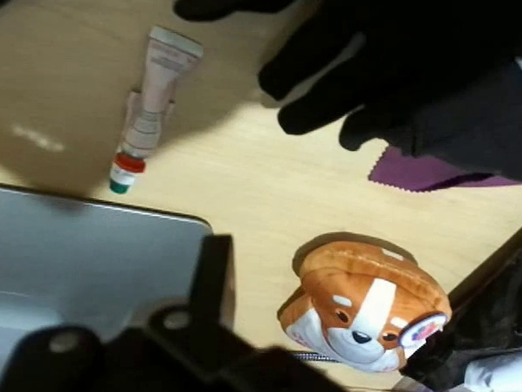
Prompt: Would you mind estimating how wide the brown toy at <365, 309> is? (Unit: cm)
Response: 10.9cm.

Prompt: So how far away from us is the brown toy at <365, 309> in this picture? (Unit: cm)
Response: 44.3cm.

